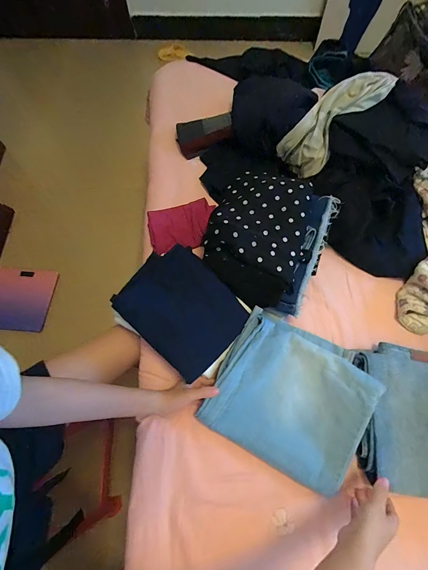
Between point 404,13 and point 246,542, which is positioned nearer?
point 246,542

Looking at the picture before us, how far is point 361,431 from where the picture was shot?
455mm

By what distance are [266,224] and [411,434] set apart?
46.1 centimetres

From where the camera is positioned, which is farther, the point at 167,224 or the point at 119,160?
the point at 119,160

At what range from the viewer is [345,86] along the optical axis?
2.036 feet

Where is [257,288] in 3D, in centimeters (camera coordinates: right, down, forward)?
(8.5, 0.8, 52.6)

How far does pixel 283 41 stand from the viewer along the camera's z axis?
1.681 meters

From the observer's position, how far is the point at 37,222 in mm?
1285

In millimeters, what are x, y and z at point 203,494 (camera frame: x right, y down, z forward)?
(-18, 370, 476)

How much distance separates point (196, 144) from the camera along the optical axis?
739 mm

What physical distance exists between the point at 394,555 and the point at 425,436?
0.678 ft

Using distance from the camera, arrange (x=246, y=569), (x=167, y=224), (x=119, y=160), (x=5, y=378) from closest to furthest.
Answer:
1. (x=5, y=378)
2. (x=246, y=569)
3. (x=167, y=224)
4. (x=119, y=160)

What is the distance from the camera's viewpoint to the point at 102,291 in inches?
56.35

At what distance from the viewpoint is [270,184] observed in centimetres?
55.7

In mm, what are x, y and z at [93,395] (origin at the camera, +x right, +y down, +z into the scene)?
(-194, 179, 434)

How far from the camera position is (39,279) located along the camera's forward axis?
118.7 cm

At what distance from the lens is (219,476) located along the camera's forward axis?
0.486 metres

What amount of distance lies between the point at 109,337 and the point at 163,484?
0.961 ft

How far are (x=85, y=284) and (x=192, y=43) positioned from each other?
157.6 cm

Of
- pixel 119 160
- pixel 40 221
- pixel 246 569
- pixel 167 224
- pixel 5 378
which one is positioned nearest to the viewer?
pixel 5 378

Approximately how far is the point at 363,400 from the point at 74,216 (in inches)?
51.97

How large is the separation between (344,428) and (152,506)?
361mm

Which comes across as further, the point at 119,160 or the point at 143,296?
the point at 119,160
